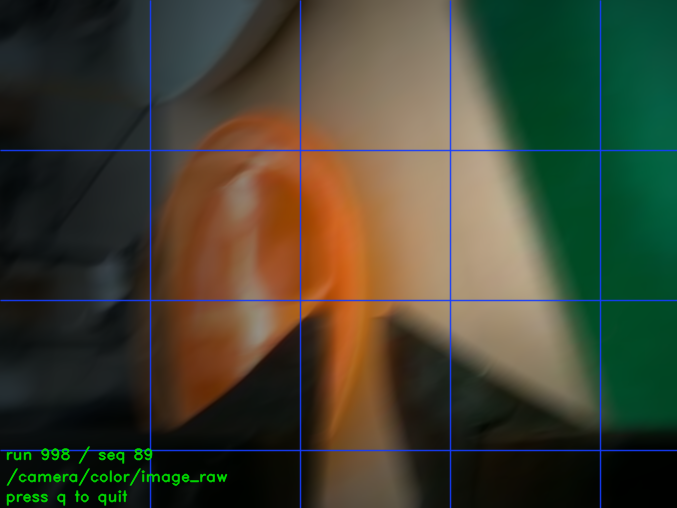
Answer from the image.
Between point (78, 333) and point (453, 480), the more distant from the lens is point (78, 333).
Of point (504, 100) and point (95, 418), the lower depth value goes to point (504, 100).
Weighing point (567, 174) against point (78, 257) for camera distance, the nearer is point (567, 174).
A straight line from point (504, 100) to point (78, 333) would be 124.4 in long.
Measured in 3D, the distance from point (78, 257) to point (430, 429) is 123.9 in.
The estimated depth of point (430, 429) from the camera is 2.9 in.
